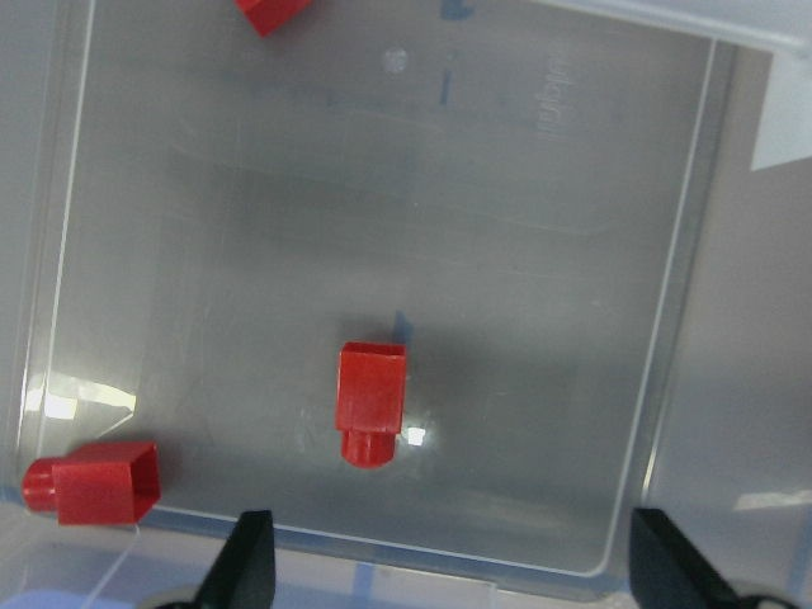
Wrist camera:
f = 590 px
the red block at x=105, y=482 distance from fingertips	192 millimeters
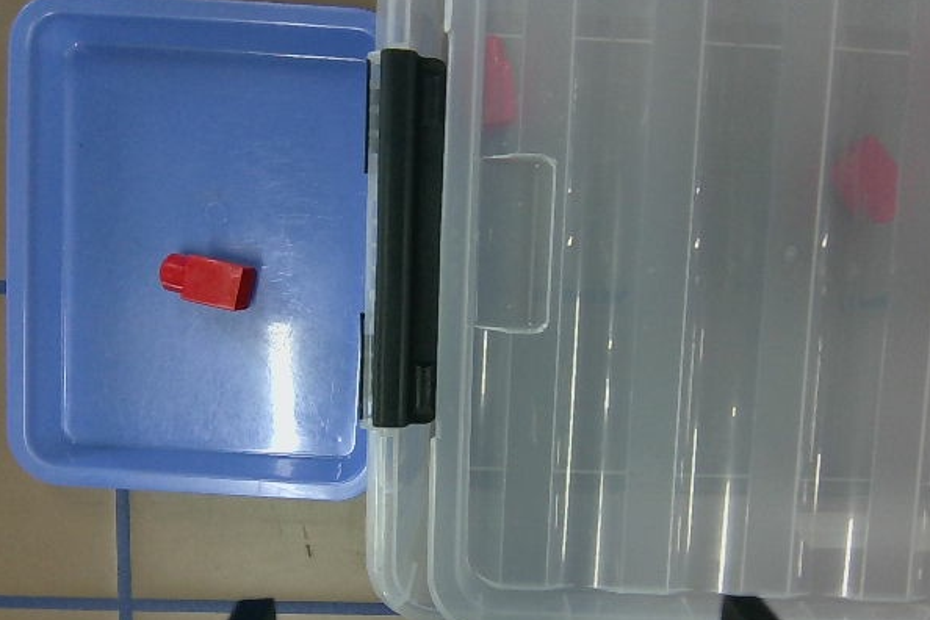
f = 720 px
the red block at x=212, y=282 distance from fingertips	385 millimeters
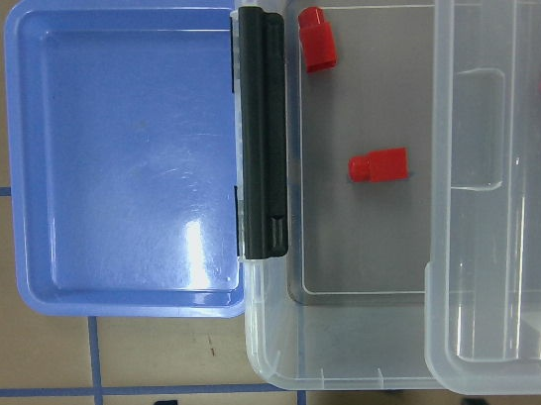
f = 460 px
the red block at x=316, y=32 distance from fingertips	391 millimeters
